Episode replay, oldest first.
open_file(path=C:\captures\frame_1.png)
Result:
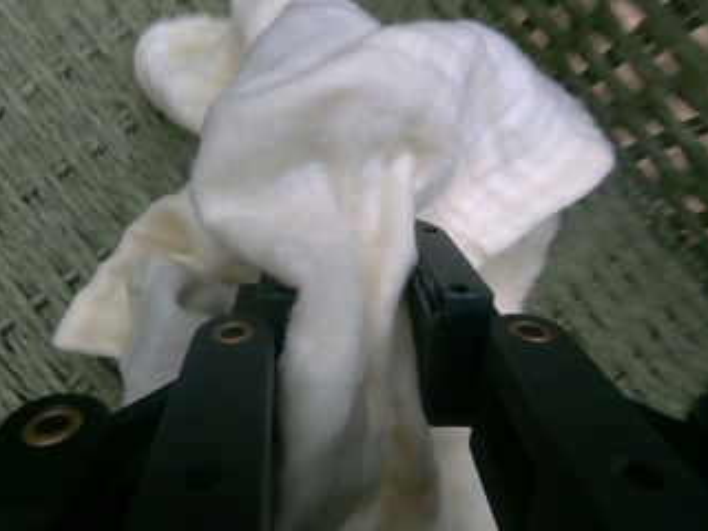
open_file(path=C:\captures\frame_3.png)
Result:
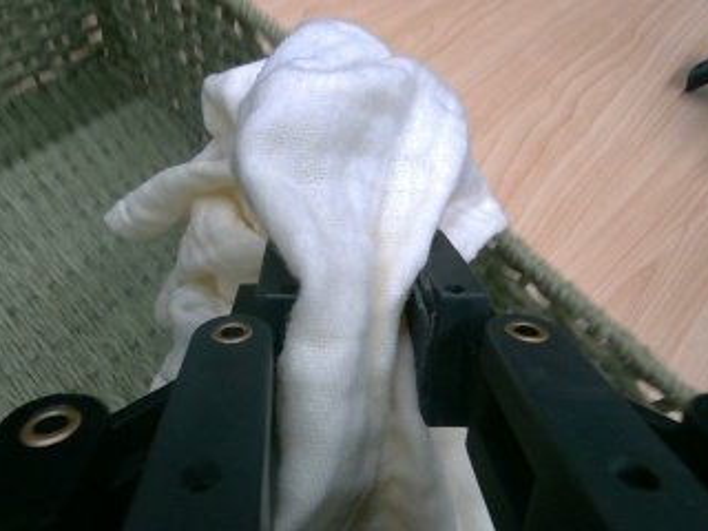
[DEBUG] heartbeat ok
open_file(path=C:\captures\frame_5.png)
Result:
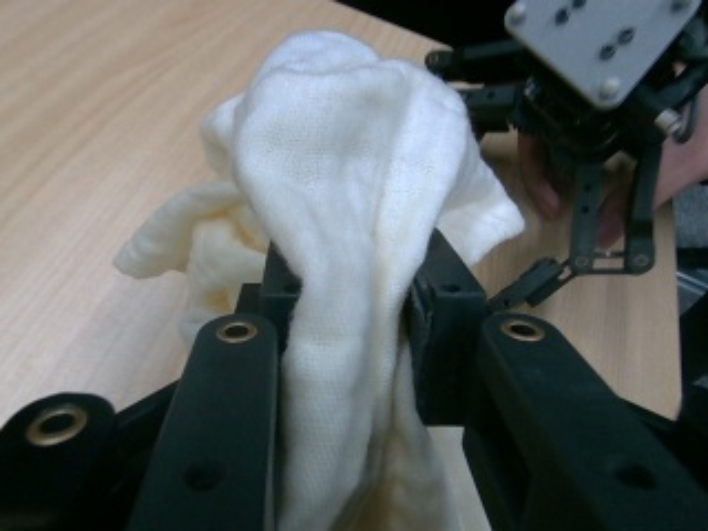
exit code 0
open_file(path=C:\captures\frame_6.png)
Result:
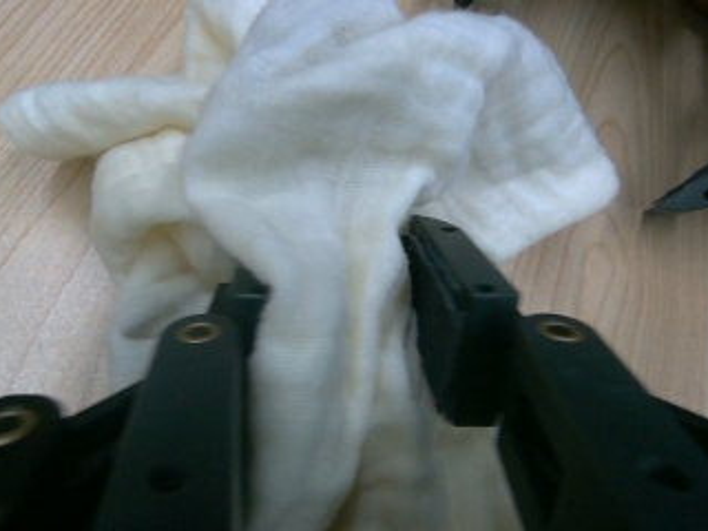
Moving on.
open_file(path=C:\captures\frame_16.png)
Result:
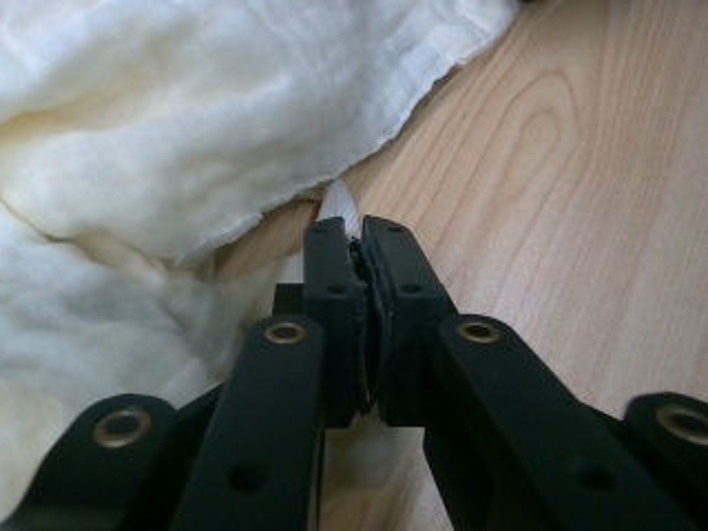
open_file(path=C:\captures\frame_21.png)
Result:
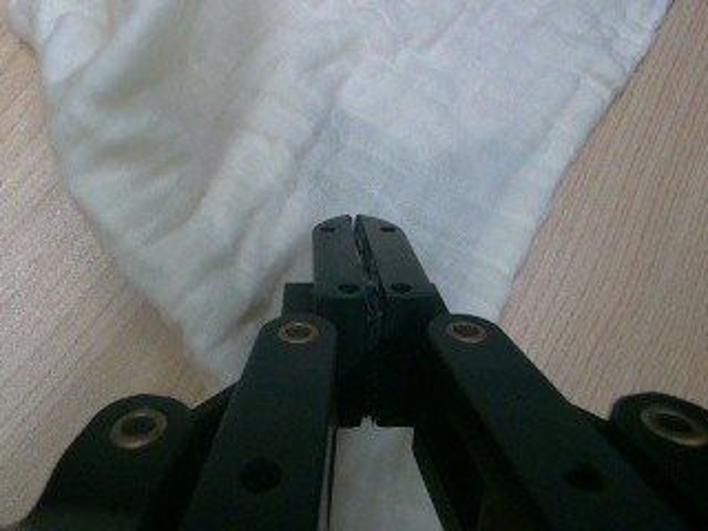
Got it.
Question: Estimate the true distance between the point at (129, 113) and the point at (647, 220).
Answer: The Euclidean distance from the point at (129, 113) to the point at (647, 220) measures 13.3 centimeters.

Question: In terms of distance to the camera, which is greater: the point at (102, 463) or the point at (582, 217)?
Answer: In this photo, of the point at (102, 463) and the point at (582, 217), the more distant one is the point at (582, 217).

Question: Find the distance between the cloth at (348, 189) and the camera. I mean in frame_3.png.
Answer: The cloth at (348, 189) sits 9.7 centimeters from the camera.

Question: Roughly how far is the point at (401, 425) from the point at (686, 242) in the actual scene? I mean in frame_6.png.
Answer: As the crow flies, the point at (401, 425) to the point at (686, 242) is 11.8 centimeters.

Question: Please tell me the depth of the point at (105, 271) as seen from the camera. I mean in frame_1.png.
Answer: The depth of the point at (105, 271) is 12.1 centimeters.

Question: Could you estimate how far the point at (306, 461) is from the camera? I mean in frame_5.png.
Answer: The point at (306, 461) lies at roughly 7.9 centimeters from the camera.

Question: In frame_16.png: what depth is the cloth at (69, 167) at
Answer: From the lens, the cloth at (69, 167) is about 9.2 centimeters away.

